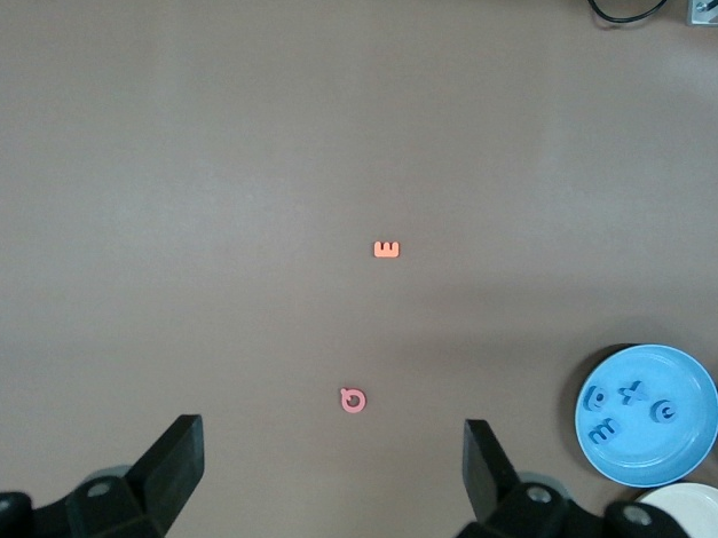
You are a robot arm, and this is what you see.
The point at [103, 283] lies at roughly 23.8 in from the camera.
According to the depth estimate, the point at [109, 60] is 23.2 in from the camera.
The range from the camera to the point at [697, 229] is 23.9 in.
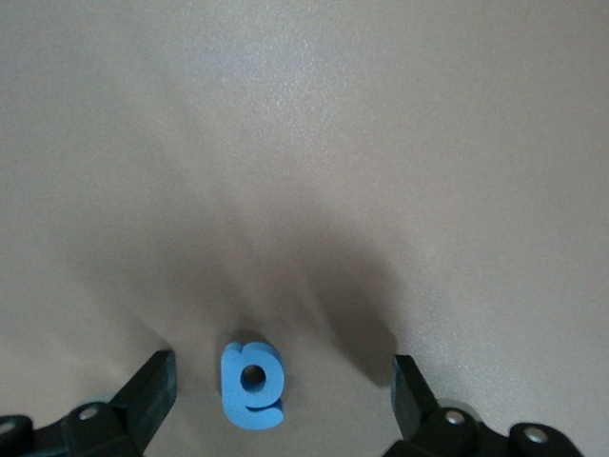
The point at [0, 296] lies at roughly 5.5 in from the camera.
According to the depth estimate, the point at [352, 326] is 5.8 in from the camera.
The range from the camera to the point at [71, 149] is 5.2 in.
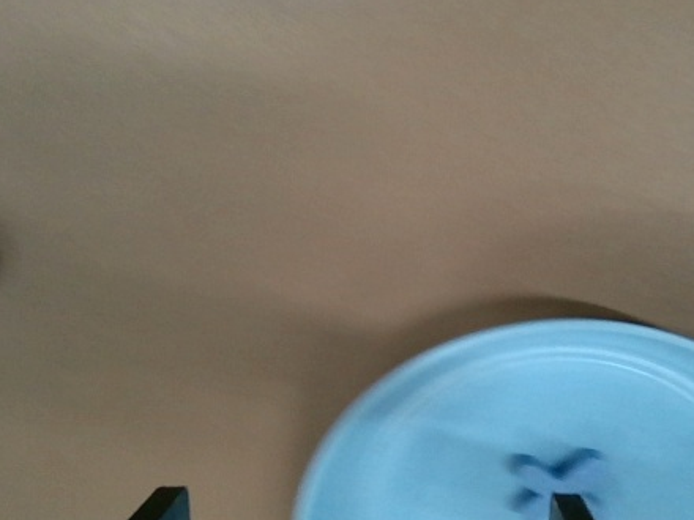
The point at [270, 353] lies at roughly 9.5 in from the camera.
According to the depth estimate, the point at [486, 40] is 7.8 in from the camera.
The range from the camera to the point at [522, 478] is 8.6 in.
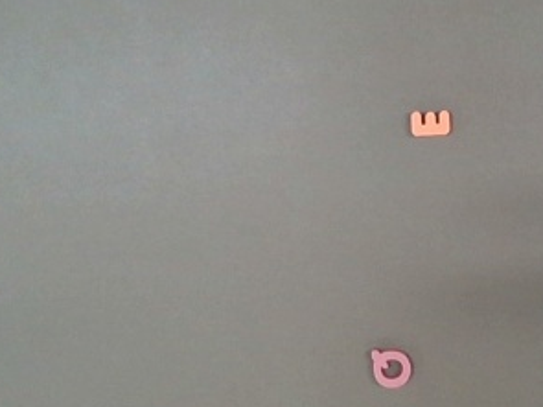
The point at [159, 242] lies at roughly 25.0 in from the camera.
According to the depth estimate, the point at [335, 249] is 24.1 in from the camera.
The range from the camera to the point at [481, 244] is 23.4 in.
